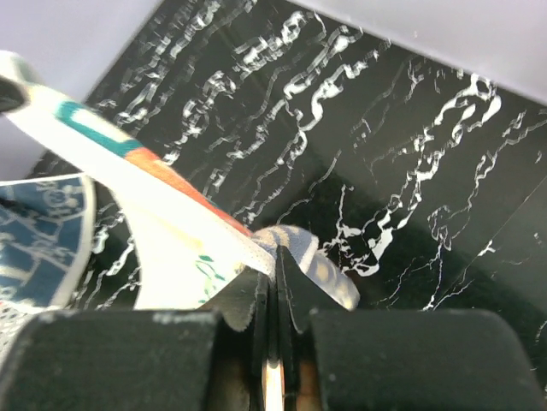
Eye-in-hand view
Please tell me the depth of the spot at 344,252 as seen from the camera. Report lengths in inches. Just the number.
12.5
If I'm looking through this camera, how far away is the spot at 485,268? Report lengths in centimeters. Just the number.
26.9
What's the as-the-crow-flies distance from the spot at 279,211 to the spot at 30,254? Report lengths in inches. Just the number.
11.1
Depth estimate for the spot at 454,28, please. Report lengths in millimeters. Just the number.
289
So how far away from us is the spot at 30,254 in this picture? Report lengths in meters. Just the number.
0.369
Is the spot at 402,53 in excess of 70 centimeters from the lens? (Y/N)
N
